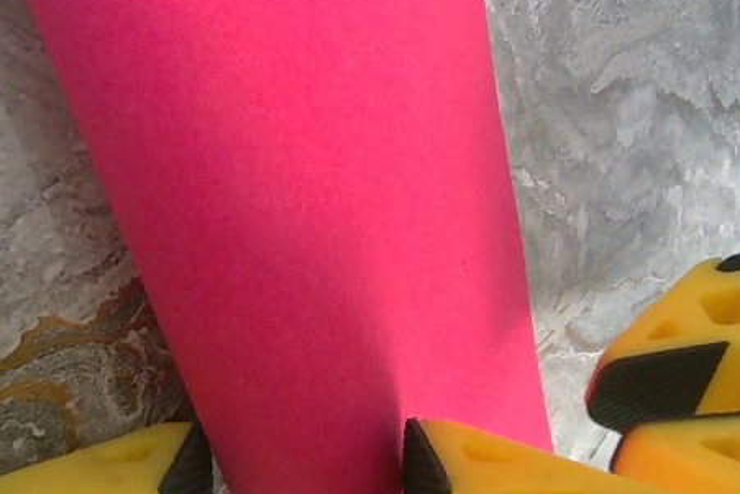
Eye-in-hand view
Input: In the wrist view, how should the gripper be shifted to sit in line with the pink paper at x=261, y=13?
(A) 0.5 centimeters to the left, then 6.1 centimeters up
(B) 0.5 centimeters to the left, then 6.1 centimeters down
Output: A
